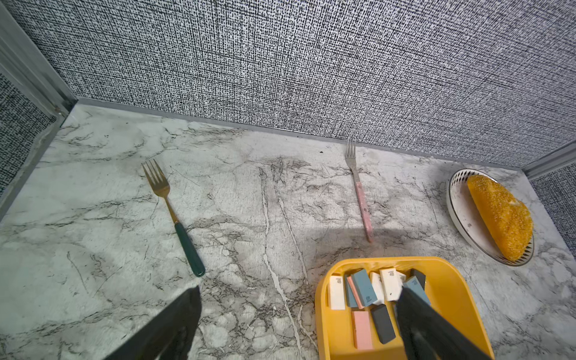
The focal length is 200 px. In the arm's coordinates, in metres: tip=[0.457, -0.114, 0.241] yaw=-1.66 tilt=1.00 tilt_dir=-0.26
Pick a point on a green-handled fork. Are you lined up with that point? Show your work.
Green-handled fork: pixel (187, 243)
Where the gripper would land if lowered straight down: (254, 301)
Gap right in the image ≈ -0.104 m
Gap up in the image ≈ 0.069 m
Image right, in the arm's axes = (cos(yaw), sin(yaw)) = (cos(-1.66), sin(-1.66)) = (-0.089, -0.996)
Image up, in the arm's axes = (-sin(yaw), cos(yaw)) = (0.996, -0.089)
Move = gap right × image right + gap up × image up = -0.104 × (-0.089, -0.996) + 0.069 × (0.996, -0.089) = (0.078, 0.097) m
Target = tip + move = (0.457, -0.114) + (0.078, 0.097) = (0.535, -0.017) m
Length of the move = √(0.078² + 0.097²) = 0.124 m
Lined up (within 0.02 m)? 0.124 ≥ 0.02, so no
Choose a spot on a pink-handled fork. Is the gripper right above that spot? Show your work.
Pink-handled fork: pixel (363, 205)
Where the gripper would land if lowered straight down: (254, 301)
Gap right in the image ≈ 0.194 m
Gap up in the image ≈ 0.153 m
Image right, in the arm's axes = (cos(yaw), sin(yaw)) = (cos(-1.66), sin(-1.66)) = (-0.089, -0.996)
Image up, in the arm's axes = (-sin(yaw), cos(yaw)) = (0.996, -0.089)
Move = gap right × image right + gap up × image up = 0.194 × (-0.089, -0.996) + 0.153 × (0.996, -0.089) = (0.135, -0.207) m
Target = tip + move = (0.457, -0.114) + (0.135, -0.207) = (0.592, -0.321) m
Length of the move = √(0.135² + (-0.207)²) = 0.247 m
Lined up (within 0.02 m)? 0.247 ≥ 0.02, so no
